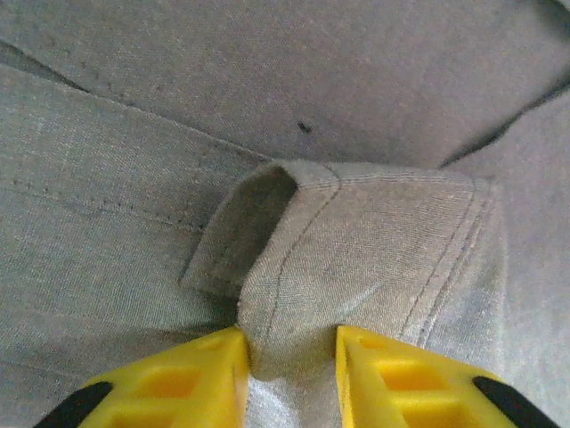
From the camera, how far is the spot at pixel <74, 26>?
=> about 6.4 cm
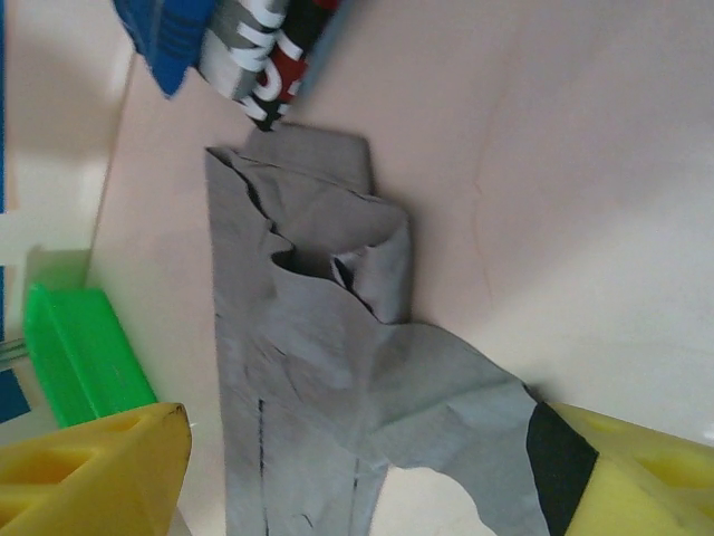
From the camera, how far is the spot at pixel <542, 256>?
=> about 27.5 cm
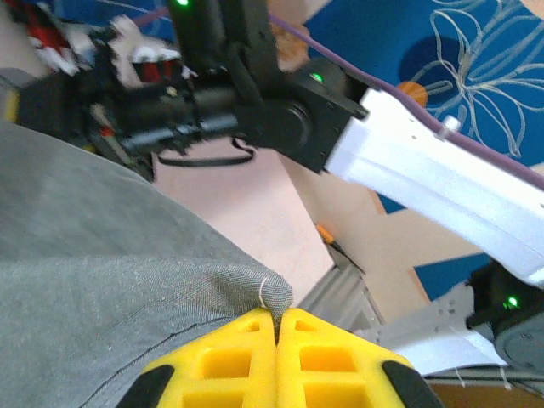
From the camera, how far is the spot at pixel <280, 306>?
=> about 9.2 cm
